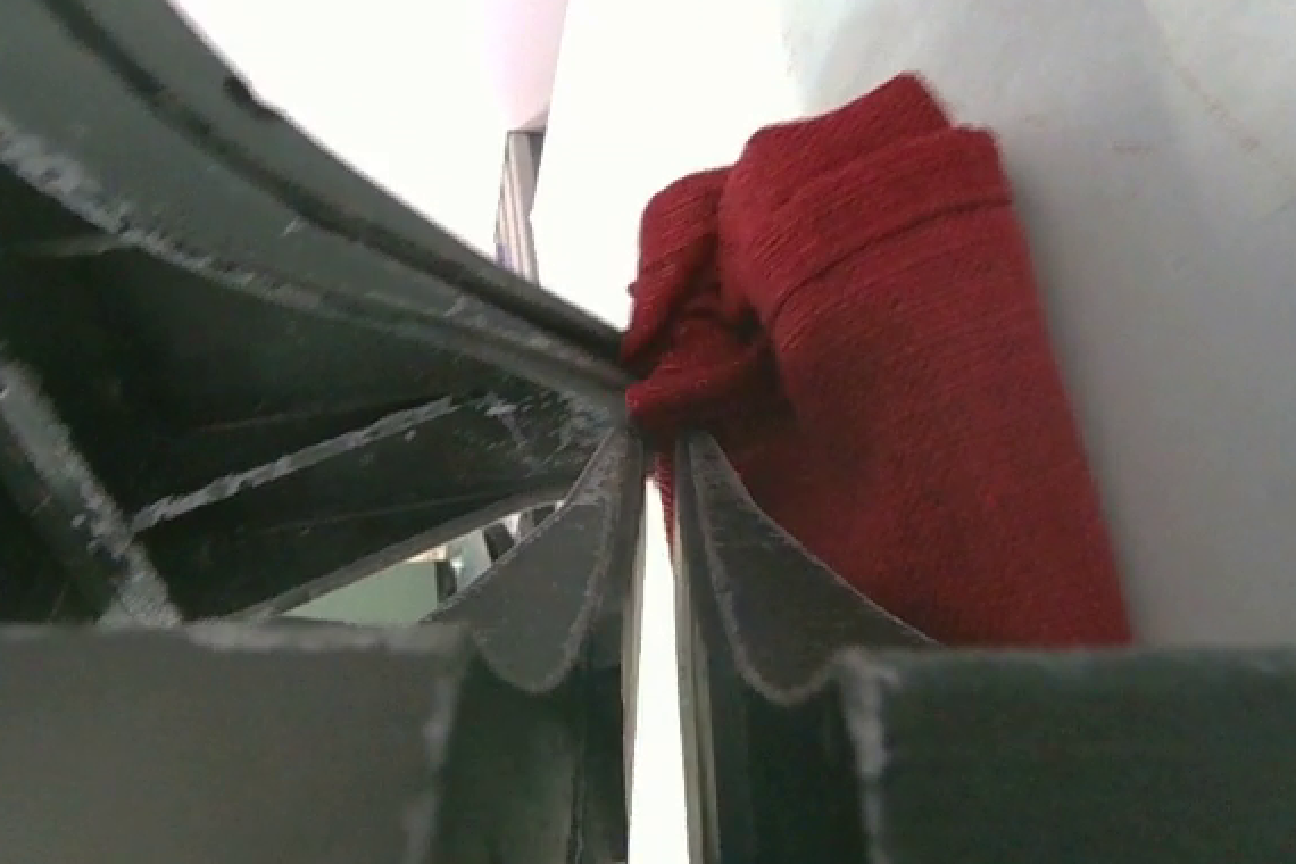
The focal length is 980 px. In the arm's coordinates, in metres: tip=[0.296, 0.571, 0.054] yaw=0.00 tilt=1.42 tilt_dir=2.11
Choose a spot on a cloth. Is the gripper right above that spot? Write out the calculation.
Cloth: at (840, 342)
Where the gripper would land: (659, 436)
Error right in the picture ≈ 0.038 m
Error up in the picture ≈ 0.011 m
Picture right, in the arm's axes = (cos(yaw), sin(yaw)) = (cos(0.00), sin(0.00)) = (1.000, 0.000)
Picture up, in the arm's axes = (-sin(yaw), cos(yaw)) = (0.000, 1.000)
Move = error right × picture right + error up × picture up = 0.038 × (1.000, 0.000) + 0.011 × (0.000, 1.000) = (0.038, 0.011) m
Target = tip + move = (0.296, 0.571) + (0.038, 0.011) = (0.334, 0.582) m
Distance to move = √(0.038² + 0.011²) = 0.040 m
Lined up (within 0.02 m)? 0.040 ≥ 0.02, so no
